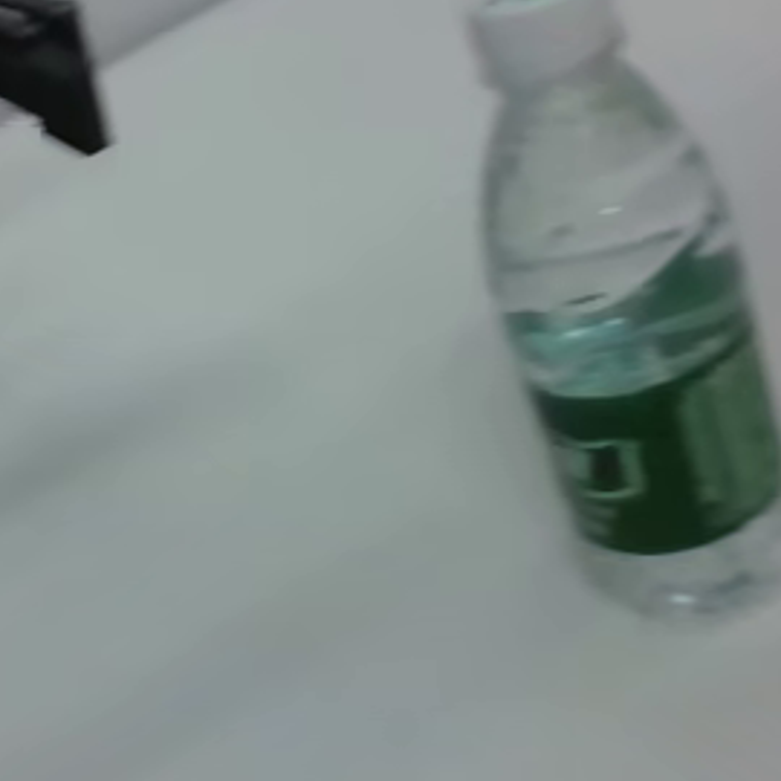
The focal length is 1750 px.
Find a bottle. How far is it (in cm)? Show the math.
Location: (608, 235)
Endpoints: (504, 315), (739, 253)
Apparent size = sqrt((739 - 504)^2 + (315 - 253)^2) = 243 px
True size: about 5.6 cm
Distance from the camera = focal length * true size / apparent size = 1750 * 5.6 / 243 = 40.3 cm
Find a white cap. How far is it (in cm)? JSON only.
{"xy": [545, 18], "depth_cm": 37.7}
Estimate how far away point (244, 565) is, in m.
0.554
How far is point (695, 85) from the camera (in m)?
0.686
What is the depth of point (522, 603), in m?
0.496
